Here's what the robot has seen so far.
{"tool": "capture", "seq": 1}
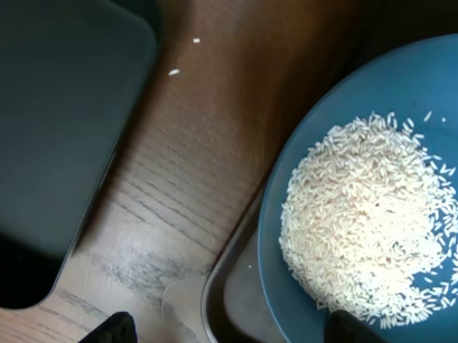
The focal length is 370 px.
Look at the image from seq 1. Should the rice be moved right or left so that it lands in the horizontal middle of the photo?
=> left
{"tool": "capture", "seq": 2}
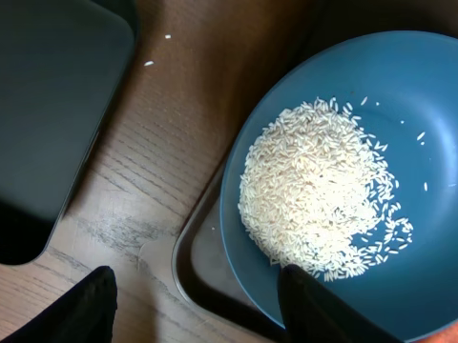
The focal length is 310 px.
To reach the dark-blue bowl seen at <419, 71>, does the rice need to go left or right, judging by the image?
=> right
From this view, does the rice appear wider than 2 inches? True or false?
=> true
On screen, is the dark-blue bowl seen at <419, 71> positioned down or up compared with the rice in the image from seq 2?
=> up
